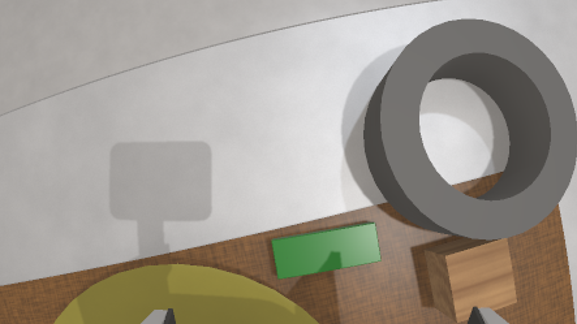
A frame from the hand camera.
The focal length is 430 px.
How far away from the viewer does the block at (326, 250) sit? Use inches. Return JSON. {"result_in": 8.9}
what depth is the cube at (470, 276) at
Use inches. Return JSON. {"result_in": 8.0}
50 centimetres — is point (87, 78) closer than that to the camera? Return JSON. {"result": false}
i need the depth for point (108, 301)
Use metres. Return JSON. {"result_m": 0.221}
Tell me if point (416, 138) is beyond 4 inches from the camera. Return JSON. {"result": true}
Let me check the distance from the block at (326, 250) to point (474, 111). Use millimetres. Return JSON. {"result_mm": 127}
